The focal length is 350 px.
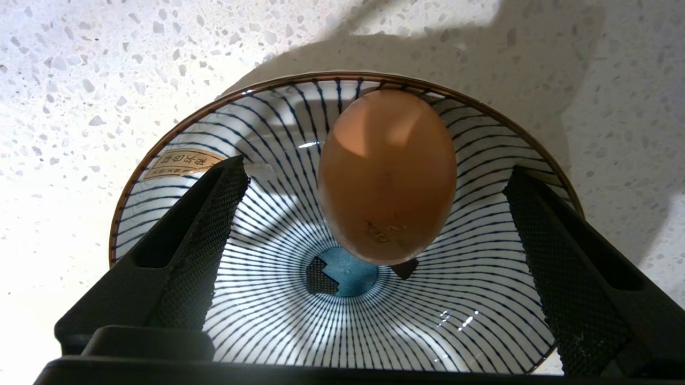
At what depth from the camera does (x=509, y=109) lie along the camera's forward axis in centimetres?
13.0

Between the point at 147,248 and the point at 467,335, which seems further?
the point at 467,335

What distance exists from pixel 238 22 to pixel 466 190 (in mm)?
104

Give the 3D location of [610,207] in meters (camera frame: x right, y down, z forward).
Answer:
(0.118, 0.006, 0.150)

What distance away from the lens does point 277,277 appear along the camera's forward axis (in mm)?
155

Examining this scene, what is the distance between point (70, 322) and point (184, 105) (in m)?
0.090

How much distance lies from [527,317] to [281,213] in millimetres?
106

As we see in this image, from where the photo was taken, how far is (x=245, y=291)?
0.154 metres

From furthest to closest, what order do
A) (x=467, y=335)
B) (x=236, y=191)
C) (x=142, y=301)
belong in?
(x=467, y=335)
(x=236, y=191)
(x=142, y=301)

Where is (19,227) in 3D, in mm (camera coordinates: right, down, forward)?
(-152, 16, 160)

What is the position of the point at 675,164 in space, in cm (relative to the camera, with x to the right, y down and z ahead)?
(13.6, -1.2, 13.9)

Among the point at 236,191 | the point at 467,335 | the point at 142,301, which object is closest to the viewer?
the point at 142,301

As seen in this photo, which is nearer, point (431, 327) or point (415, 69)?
point (415, 69)

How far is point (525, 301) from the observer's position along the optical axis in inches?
5.30

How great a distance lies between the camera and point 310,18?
0.117 metres

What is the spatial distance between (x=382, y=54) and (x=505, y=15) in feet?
0.142

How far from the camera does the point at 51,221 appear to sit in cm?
15.8

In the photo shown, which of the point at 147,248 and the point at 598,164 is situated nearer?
the point at 147,248

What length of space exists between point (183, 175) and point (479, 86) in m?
0.115

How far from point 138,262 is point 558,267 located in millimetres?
105

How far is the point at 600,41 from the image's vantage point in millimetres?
118

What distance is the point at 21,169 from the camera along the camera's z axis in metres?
0.146

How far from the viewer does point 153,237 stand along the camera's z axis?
8.5 cm
